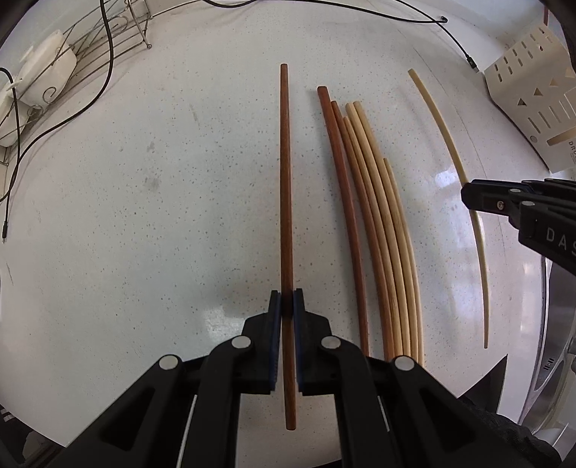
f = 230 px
**Question:** How far into the scene is the surface at (163, 237), counting from the camera? Roughly is fine. Reply in plain English.
**Answer:** It's about 148 millimetres away.

**Question:** Who's farther from the camera here, the surface at (417, 230) or the surface at (456, 159)? Reply in plain English.
**Answer:** The surface at (417, 230) is farther.

**Question:** What's the distance to the surface at (284, 206) from the camera position? Roughly is fine. Reply in plain English.
**Answer:** 141 millimetres.

**Question:** I'd like the distance from the camera to the surface at (337, 304). Roughly is fine. Reply in plain English.
**Answer:** Somewhere near 152 millimetres.

**Question:** Depth reading at the surface at (268, 92)? Roughly is fine. Reply in plain English.
**Answer:** 163 millimetres.

**Question:** How far off is the surface at (364, 267) from whoever took this picture? Roughly is fine. Reply in plain English.
**Answer:** I'd estimate 155 millimetres.

